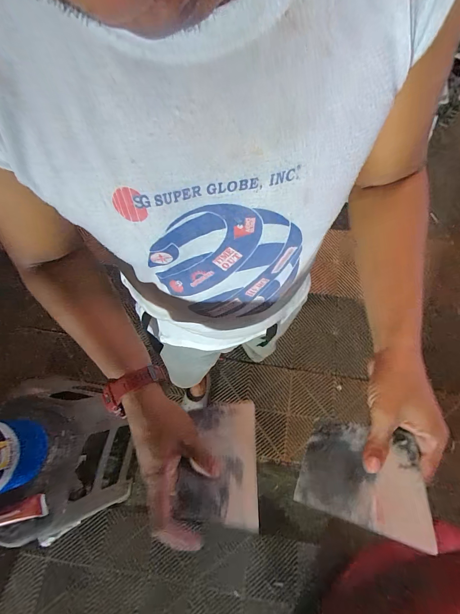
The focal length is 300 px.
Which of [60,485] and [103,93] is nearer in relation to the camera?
[103,93]

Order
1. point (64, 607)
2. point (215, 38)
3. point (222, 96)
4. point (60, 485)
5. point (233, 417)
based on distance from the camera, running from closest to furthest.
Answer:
point (215, 38) < point (222, 96) < point (233, 417) < point (60, 485) < point (64, 607)

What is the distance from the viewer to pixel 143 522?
1233 millimetres

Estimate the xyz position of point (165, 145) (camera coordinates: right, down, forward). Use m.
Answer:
(-0.044, -0.111, 0.204)

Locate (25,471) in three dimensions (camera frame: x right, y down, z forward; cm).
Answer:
(-49.9, 40.2, 72.3)

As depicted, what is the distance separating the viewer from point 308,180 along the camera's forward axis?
0.802ft

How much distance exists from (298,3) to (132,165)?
0.14 metres

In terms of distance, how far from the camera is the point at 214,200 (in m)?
0.25

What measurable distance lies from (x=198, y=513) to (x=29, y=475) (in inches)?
24.73

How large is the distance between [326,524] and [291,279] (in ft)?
3.86

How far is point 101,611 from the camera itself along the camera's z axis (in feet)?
3.51

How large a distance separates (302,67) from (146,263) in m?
0.21

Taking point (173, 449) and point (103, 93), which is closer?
point (103, 93)

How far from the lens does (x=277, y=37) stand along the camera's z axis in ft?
0.56

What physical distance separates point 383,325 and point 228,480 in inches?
10.43

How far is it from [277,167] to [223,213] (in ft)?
0.19

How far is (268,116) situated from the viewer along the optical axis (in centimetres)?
19.8

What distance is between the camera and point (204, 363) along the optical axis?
79.7cm

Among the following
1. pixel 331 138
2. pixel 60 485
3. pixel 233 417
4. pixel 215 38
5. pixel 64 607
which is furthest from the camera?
pixel 64 607

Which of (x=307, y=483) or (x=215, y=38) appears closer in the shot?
(x=215, y=38)

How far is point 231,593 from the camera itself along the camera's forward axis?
1103mm

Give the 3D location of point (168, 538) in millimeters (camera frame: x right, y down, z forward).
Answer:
(-64, 239, 305)

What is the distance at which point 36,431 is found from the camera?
0.75m
